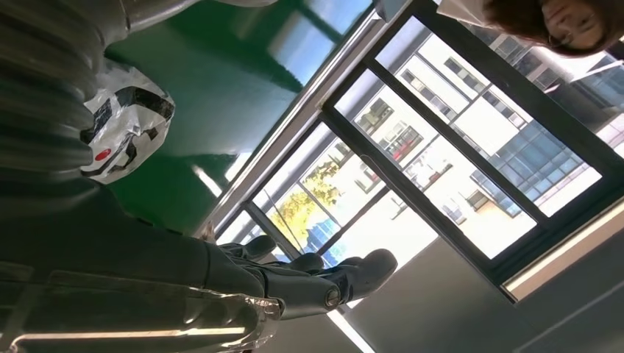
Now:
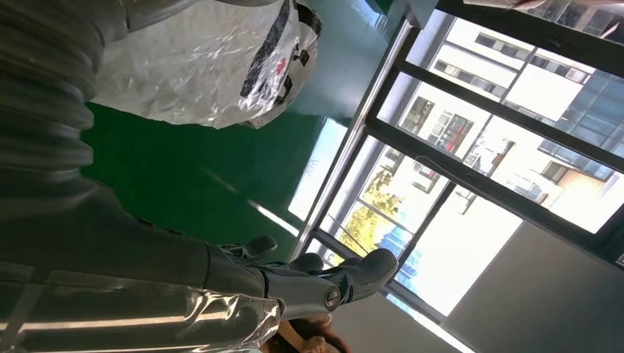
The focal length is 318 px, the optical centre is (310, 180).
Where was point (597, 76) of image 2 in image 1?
[531, 126]
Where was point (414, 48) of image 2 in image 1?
[386, 49]
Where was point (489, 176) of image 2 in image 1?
[423, 190]
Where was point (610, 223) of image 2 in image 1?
[505, 252]
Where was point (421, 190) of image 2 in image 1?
[361, 188]
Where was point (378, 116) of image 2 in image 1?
[336, 106]
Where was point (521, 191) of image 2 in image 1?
[446, 210]
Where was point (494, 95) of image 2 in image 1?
[447, 117]
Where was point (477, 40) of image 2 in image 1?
[447, 62]
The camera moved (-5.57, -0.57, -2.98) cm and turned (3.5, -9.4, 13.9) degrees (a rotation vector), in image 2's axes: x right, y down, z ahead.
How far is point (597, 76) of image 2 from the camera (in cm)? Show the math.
Same point in image 1: (531, 126)
Lens distortion: small
Corrected for the turn = (531, 126) rotated by (-3.5, 9.4, -13.9) degrees = (594, 75)
Disparity in x = 594 - 597 = -3 px, too small to triangulate
Estimated depth ~ 256.3 cm
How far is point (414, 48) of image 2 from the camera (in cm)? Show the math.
Same point in image 1: (386, 49)
Lens distortion: small
Corrected for the turn = (386, 49) rotated by (-3.5, 9.4, -13.9) degrees = (408, 45)
Disparity in x = 408 - 414 = -6 px, too small to triangulate
Estimated depth ~ 308.6 cm
